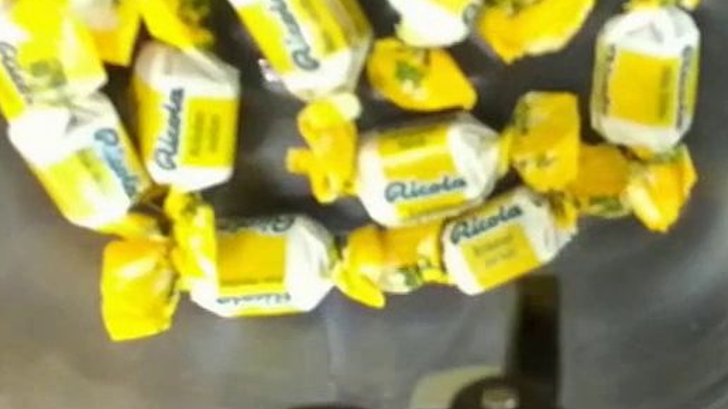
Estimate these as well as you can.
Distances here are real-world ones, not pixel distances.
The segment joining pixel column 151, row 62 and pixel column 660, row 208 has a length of nine centimetres.
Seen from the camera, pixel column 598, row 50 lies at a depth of seventeen centimetres.
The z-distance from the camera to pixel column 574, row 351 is nineteen centimetres.
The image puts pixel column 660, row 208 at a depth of seventeen centimetres.
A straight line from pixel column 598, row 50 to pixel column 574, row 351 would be six centimetres long.
